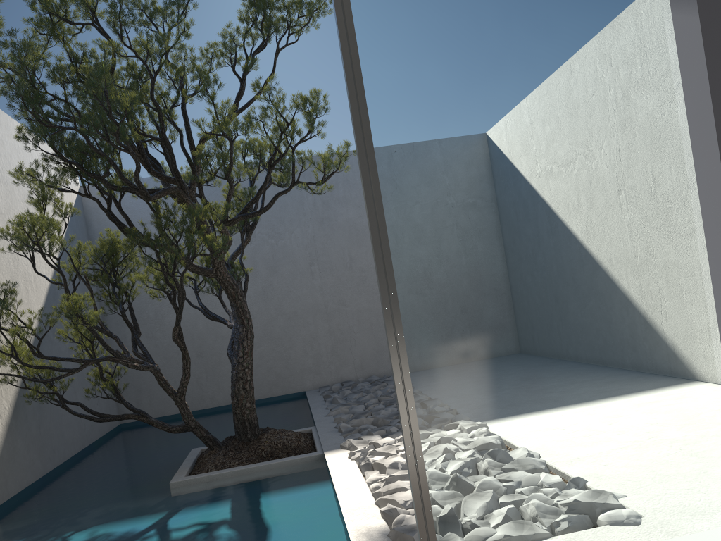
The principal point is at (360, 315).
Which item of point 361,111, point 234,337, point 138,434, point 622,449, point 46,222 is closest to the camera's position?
point 361,111

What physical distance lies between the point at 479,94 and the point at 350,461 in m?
2.61

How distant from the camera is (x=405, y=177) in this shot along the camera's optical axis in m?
1.60

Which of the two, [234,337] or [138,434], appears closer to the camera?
[234,337]

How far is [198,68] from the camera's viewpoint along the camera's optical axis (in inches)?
155

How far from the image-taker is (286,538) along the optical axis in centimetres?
277

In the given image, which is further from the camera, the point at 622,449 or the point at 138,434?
the point at 138,434

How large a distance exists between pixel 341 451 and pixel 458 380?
2.57 m

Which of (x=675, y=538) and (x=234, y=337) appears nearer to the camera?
(x=675, y=538)

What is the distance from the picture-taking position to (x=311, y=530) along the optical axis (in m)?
2.83

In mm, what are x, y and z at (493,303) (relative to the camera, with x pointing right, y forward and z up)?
(349, 1627, 33)

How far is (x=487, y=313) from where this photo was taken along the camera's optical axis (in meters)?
1.62

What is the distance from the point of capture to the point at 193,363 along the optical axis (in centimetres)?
725

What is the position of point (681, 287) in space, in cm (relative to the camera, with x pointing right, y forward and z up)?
(87, 169, 8)

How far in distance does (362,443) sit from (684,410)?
2.60m

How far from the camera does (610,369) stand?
167 centimetres

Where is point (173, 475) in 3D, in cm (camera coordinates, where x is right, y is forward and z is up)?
(-130, 435, -112)

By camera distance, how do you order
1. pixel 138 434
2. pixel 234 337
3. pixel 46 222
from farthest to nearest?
1. pixel 138 434
2. pixel 234 337
3. pixel 46 222

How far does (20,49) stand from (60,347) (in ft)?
10.6

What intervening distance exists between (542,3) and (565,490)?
4.23ft

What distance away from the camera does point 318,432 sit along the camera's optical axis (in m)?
4.78

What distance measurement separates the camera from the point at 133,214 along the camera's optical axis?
23.5 ft

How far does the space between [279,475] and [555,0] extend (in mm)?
3076
